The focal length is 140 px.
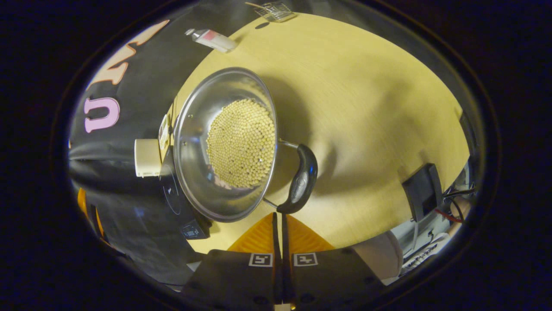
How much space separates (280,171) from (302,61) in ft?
0.75

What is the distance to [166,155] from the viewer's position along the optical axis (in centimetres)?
36.9

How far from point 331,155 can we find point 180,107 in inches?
22.79

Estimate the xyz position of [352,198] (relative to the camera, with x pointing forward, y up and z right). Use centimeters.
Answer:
(16.3, -6.1, 10.5)

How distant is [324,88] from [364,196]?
0.613 ft

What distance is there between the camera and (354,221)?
0.526ft

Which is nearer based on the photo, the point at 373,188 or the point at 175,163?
the point at 373,188

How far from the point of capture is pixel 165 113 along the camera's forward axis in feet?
1.68

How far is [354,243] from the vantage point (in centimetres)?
15.7

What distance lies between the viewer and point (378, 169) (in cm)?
14.6

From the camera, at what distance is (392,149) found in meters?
0.14

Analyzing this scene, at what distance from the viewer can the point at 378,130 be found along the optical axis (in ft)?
0.47

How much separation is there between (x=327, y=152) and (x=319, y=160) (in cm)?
1.6

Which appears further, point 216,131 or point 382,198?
point 216,131

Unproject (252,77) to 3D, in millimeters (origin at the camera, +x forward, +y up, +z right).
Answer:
(154, 126, -34)

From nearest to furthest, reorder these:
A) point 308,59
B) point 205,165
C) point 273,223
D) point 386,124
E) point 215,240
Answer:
point 273,223 → point 386,124 → point 308,59 → point 205,165 → point 215,240

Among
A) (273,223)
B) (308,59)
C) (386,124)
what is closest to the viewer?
(273,223)

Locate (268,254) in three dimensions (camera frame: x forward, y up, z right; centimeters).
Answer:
(6.3, -6.3, -0.5)

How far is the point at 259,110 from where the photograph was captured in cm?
23.1

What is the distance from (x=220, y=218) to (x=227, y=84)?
0.27 metres

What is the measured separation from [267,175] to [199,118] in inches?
8.23

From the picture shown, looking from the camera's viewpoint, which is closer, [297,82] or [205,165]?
[297,82]

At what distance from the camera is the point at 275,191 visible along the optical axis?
0.22m
